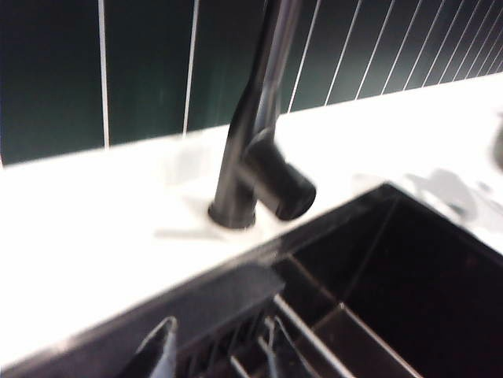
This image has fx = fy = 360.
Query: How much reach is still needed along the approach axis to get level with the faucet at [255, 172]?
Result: 19.0cm
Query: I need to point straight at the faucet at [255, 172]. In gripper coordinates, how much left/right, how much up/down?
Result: Right: 0.5cm and down: 4.6cm
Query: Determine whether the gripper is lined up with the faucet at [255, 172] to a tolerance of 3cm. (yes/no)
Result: No
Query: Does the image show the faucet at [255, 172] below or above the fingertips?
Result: Above
